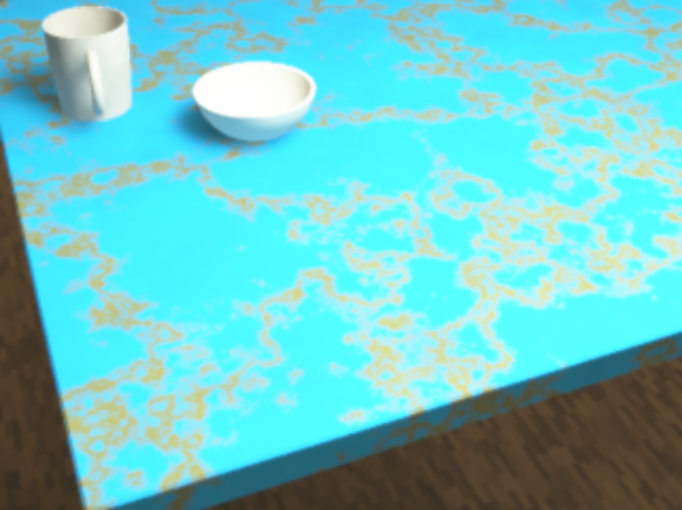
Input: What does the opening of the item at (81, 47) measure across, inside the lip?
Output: 7.5 cm
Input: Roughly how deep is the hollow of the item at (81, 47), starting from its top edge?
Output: 8.8 cm
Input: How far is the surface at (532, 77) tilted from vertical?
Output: 90°
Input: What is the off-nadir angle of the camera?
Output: 53°
